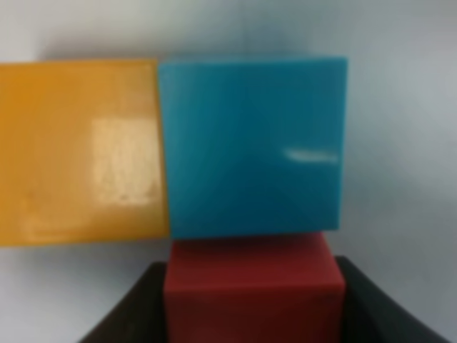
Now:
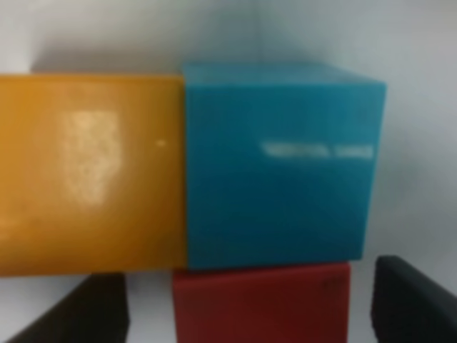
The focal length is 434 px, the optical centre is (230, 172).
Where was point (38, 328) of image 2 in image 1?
on the gripper
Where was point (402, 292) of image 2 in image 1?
on the gripper
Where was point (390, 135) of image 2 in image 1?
[374, 105]
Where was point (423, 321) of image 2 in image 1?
on the gripper
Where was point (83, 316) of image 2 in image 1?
on the gripper
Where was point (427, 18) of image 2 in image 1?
out of view
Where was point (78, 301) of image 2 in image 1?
on the gripper
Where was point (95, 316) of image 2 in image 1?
on the gripper
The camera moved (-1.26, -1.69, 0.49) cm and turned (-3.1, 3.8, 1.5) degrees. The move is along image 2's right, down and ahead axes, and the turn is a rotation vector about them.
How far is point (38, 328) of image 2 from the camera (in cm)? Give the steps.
In image 1: it moves with the camera, so can't triangulate
Depth by eye ≈ 8.5 cm
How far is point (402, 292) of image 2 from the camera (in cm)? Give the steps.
In image 1: it moves with the camera, so can't triangulate
Depth by eye ≈ 9.9 cm
